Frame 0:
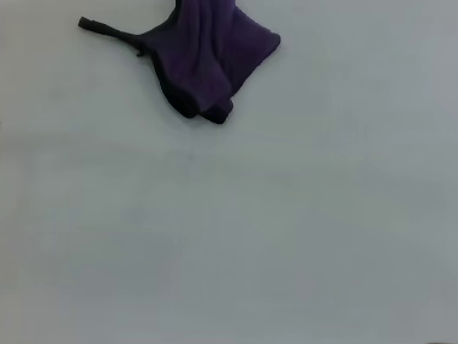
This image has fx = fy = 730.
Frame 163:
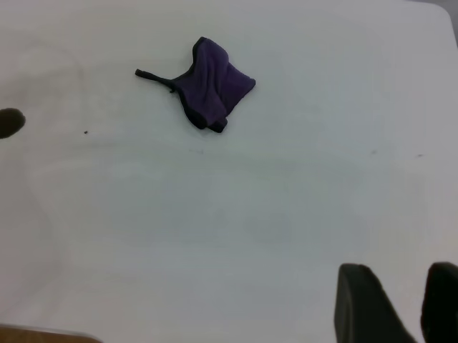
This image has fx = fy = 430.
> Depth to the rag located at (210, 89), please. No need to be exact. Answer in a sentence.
The rag located at (210, 89) has a depth from the camera of 58 centimeters.
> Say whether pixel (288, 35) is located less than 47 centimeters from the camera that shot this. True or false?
false
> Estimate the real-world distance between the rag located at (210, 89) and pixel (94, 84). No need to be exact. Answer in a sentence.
Pixel (94, 84) lies at a distance from the rag located at (210, 89) of about 16 centimeters.
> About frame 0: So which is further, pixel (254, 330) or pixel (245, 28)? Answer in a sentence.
Ranking pixel (254, 330) and pixel (245, 28) by depth, the farther comes out as pixel (245, 28).
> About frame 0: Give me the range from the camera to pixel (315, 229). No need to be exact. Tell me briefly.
Pixel (315, 229) is at a depth of 52 centimeters.
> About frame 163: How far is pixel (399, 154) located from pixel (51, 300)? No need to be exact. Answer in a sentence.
A string stretched from pixel (399, 154) to pixel (51, 300) would measure 44 centimeters.
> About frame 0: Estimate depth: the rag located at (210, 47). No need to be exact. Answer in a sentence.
The camera depth at the rag located at (210, 47) is 59 centimeters.
